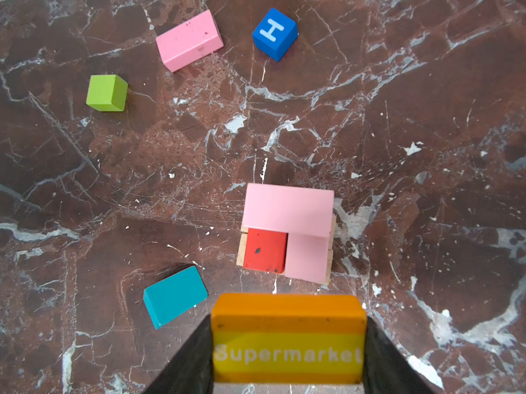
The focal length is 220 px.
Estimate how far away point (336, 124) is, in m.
0.197
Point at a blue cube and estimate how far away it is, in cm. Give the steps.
Position in the image: (274, 34)
Endpoints: (260, 23), (290, 45)
Size in pixels = √((290 − 260)² + (45 − 23)²) = 37 px
Physical size ≈ 3.3 cm
Distance = focal length × physical size ÷ size in pixels = 220 × 3.3 ÷ 37 = 19.6 cm
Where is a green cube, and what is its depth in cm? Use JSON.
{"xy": [107, 86], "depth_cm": 22.4}
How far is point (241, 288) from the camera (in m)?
0.193
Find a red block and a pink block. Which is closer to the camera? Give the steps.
Red block: pixel (265, 249), depth ≈ 16.4 cm
Pink block: pixel (193, 38), depth ≈ 21.5 cm
Compare the depths: 16.4 < 21.5
Closer to the camera: red block
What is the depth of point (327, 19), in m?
0.210
